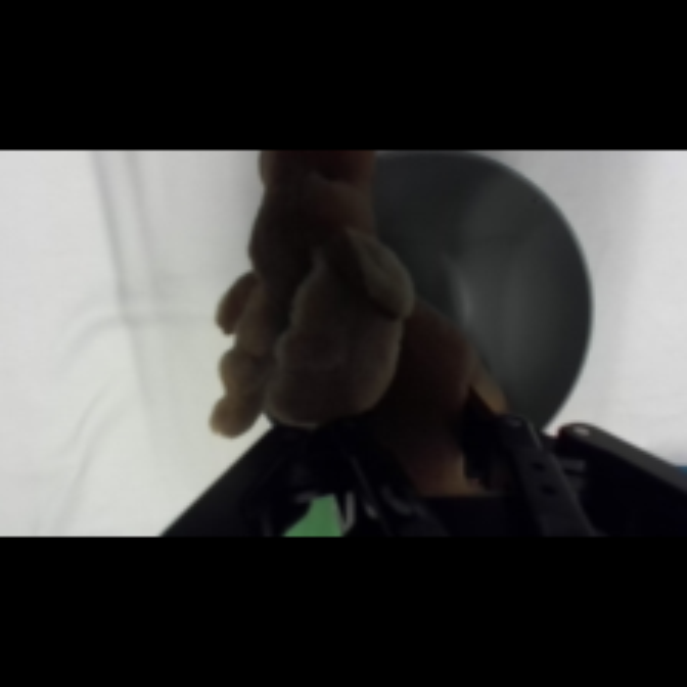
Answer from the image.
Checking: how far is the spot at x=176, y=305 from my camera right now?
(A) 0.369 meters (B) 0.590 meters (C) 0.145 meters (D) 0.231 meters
(D)

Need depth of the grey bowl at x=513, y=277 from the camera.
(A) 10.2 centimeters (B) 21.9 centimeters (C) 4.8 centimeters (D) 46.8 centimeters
(B)

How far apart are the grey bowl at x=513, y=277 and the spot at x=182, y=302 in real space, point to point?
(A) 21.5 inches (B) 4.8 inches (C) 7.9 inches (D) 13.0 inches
(C)

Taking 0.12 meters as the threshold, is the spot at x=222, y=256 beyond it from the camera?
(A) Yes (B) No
(A)

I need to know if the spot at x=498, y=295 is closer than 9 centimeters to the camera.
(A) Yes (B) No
(B)

